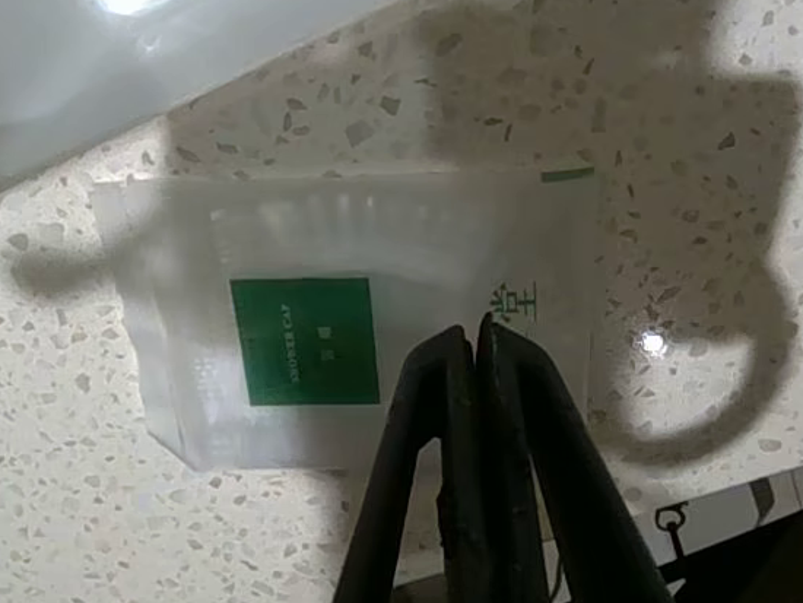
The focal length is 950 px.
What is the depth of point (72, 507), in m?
0.236
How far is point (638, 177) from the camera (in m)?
0.181
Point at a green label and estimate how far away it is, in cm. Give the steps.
Location: (308, 339)
Endpoints: (239, 343), (372, 340)
Size in pixels = √((372 − 239)² + (343 − 340)²) = 133 px
Actual size ≈ 2.8 cm
Distance = focal length × actual size ÷ size in pixels = 950 × 2.8 ÷ 133 = 20.0 cm
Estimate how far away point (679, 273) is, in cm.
19.2
